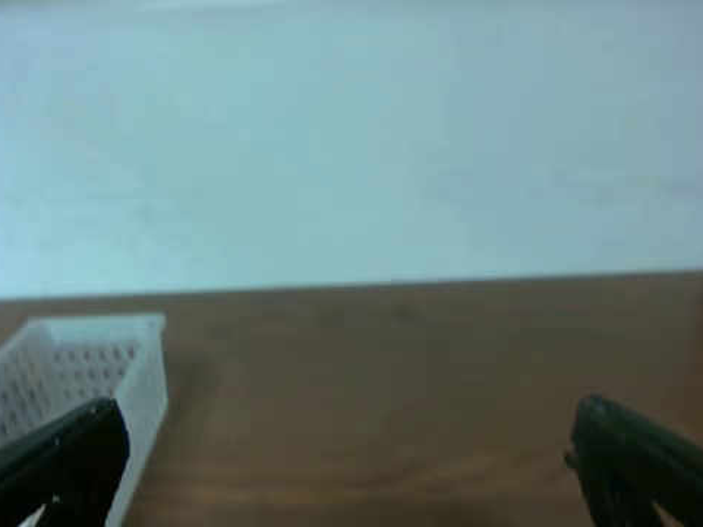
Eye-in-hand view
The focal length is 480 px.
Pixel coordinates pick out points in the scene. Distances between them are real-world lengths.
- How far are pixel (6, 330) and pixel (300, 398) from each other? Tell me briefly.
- Straight-line distance, pixel (6, 330) to pixel (300, 398): 39.4 centimeters.
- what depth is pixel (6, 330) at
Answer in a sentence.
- The distance between the lens and pixel (6, 330) is 56.5 centimeters.
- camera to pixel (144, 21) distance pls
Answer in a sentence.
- The scene depth at pixel (144, 21) is 51.3 centimeters.
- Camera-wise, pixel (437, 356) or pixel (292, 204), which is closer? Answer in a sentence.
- Of pixel (437, 356) and pixel (292, 204), the shallower in depth is pixel (437, 356).
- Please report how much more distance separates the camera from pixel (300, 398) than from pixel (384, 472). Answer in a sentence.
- In this image, pixel (300, 398) is behind pixel (384, 472) by roughly 7.7 centimeters.
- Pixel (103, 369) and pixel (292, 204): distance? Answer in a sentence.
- distance from pixel (103, 369) to pixel (292, 204) is roughly 29.4 centimeters
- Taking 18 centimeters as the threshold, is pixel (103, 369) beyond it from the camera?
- yes
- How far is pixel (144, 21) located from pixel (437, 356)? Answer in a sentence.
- The segment joining pixel (144, 21) and pixel (437, 356) has a length of 48.5 centimeters.
